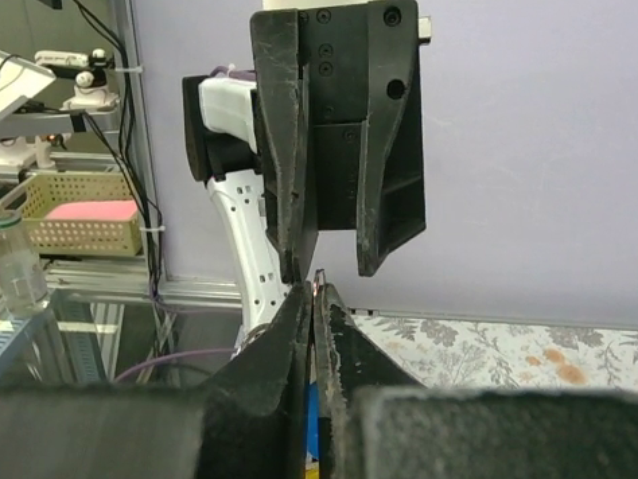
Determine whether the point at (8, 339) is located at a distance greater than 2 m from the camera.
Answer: No.
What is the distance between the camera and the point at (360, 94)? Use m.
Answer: Around 0.233 m.
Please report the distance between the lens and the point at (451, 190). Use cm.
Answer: Around 83.4 cm.
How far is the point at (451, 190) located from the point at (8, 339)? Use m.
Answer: Around 0.718 m.
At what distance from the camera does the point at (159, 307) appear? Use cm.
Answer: Around 90.2 cm.
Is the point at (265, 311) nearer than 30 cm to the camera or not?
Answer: No.
